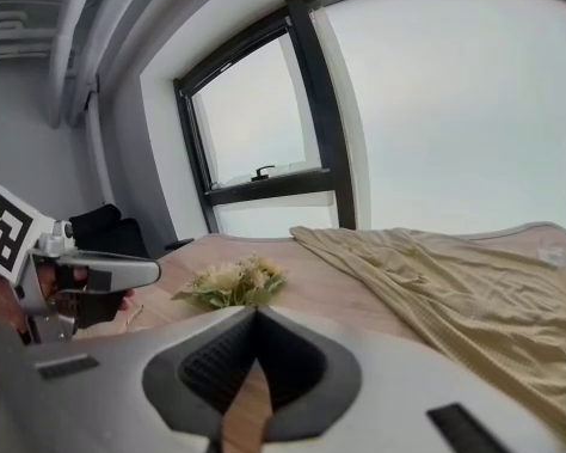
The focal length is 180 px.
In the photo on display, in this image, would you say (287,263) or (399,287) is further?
(287,263)

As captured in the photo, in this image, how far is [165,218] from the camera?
100.1 centimetres

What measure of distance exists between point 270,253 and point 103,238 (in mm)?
1089

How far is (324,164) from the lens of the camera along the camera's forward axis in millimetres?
789

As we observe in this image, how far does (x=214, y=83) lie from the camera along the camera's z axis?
0.901m

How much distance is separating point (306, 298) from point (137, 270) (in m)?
0.289

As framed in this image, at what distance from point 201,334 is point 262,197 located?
982 mm

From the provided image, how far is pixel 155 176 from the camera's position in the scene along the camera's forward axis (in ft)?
2.975

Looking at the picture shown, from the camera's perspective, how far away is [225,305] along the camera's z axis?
0.305 m

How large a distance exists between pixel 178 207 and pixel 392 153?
1.202 m

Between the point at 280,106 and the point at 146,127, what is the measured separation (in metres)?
0.813

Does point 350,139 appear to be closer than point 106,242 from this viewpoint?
Yes

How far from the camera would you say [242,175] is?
1090 millimetres

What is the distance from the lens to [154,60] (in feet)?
2.059

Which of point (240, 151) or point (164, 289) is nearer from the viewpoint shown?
point (164, 289)

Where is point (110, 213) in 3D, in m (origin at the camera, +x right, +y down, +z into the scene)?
(-1.133, -0.073, 0.870)

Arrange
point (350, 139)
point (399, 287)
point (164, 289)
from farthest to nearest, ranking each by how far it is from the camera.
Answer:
point (350, 139) → point (164, 289) → point (399, 287)

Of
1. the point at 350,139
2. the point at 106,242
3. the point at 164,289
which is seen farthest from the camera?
the point at 106,242

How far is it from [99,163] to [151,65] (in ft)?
2.892

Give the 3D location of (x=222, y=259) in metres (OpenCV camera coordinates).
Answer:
(-0.193, 0.111, 0.560)

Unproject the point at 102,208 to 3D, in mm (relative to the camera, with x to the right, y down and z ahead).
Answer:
(-1194, -105, 841)

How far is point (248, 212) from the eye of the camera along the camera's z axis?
1.139 meters

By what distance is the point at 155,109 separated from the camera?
82.9cm
